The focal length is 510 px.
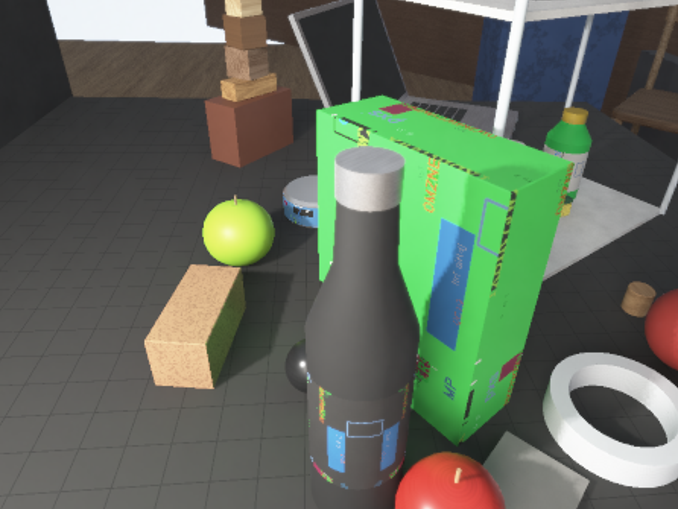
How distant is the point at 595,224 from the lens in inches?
24.41

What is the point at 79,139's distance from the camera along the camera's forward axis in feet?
2.77

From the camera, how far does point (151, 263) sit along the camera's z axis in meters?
0.55

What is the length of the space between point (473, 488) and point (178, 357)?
0.760ft

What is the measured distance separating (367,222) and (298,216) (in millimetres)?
399

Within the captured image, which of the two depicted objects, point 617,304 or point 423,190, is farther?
point 617,304

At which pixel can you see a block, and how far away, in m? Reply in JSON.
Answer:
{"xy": [250, 126], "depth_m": 0.749}

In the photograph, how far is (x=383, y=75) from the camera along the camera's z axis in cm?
94.6

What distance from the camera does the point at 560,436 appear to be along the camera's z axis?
36.1 cm

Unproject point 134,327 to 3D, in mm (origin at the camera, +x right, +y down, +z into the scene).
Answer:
(-182, 65, 470)

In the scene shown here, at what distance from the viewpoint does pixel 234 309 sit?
454 millimetres

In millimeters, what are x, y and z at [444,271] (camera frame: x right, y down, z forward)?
(65, 10, 308)

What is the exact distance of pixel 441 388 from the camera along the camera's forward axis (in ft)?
1.16

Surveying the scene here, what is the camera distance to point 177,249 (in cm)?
57.5

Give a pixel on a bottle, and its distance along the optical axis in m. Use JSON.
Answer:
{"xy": [362, 347], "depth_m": 0.238}

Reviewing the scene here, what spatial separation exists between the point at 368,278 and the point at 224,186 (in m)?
0.52

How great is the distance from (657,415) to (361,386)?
0.911ft
